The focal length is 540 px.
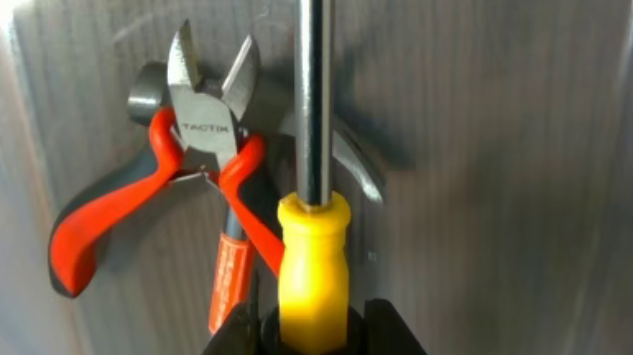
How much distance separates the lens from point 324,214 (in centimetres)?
7.7

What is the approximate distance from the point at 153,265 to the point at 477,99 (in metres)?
0.111

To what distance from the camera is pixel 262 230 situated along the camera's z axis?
124mm

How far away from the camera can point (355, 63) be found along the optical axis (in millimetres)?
136

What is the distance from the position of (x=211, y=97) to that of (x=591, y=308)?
0.417ft

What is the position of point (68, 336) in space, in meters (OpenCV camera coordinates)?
(-0.089, 0.057, 0.192)

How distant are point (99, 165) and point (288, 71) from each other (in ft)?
0.217

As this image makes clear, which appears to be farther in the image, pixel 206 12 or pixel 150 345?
pixel 150 345

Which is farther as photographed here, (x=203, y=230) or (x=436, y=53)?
(x=203, y=230)

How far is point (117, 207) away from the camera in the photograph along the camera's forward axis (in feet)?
0.428

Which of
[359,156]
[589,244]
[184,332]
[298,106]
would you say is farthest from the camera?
[184,332]

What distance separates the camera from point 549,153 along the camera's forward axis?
0.460 ft

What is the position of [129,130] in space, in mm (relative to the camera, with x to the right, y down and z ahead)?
(-54, -14, 152)

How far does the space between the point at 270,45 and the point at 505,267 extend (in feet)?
0.302

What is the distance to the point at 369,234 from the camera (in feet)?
0.515

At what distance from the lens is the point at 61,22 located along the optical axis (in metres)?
0.140

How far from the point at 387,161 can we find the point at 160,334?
0.332 feet

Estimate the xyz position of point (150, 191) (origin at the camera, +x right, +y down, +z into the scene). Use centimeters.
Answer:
(-3.9, 0.3, 12.4)

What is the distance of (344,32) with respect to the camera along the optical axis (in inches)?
5.21

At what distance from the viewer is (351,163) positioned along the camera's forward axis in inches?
5.03

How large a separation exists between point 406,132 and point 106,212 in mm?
80

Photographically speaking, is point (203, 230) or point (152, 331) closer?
point (203, 230)

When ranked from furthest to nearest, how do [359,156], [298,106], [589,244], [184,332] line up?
1. [184,332]
2. [589,244]
3. [359,156]
4. [298,106]
